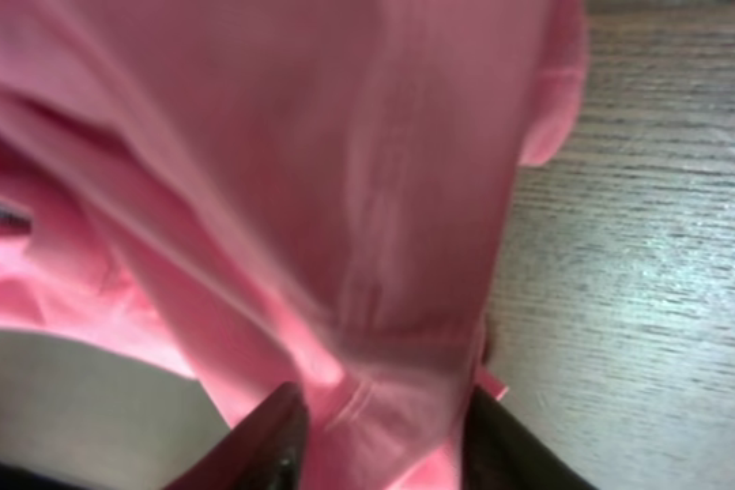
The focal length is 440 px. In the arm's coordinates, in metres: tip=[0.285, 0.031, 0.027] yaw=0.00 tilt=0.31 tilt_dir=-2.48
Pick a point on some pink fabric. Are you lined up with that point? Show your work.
Pink fabric: at (248, 150)
Spot straight below the gripper: (395, 346)
Offset right in the picture: about -0.038 m
Offset up in the picture: about 0.043 m
Picture right, in the arm's axes = (cos(yaw), sin(yaw)) = (cos(0.00), sin(0.00)) = (1.000, 0.000)
Picture up, in the arm's axes = (-sin(yaw), cos(yaw)) = (0.000, 1.000)
Move = offset right * picture right + offset up * picture up = -0.038 * (1.000, 0.000) + 0.043 * (0.000, 1.000) = (-0.038, 0.043) m
Goal = tip + move = (0.285, 0.031) + (-0.038, 0.043) = (0.247, 0.074) m
Length of the move = sqrt((-0.038)^2 + 0.043^2) = 0.057 m
Lined up (within 0.02 m)? 0.057 >= 0.02, so no
